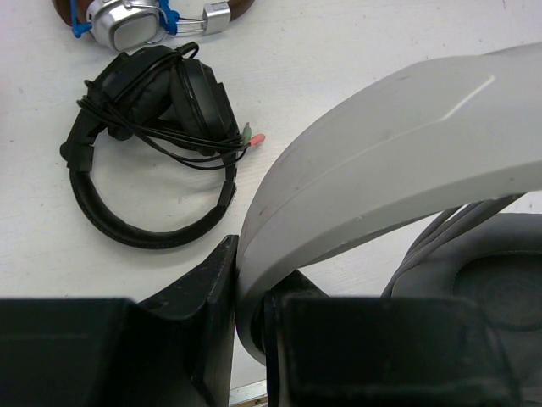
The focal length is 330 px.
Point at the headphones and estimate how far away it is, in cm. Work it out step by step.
Location: (140, 85)
Edge pixels: (101, 74), (212, 228)
Size in the image = √((212 - 101)² + (228 - 74)²) = 190 px
Real size ≈ 16.7 cm
Depth = focal length · real size / size in the image = 330 · 16.7 / 190 = 29.0 cm
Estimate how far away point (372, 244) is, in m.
0.377
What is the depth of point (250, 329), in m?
0.101
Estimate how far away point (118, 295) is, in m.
0.330
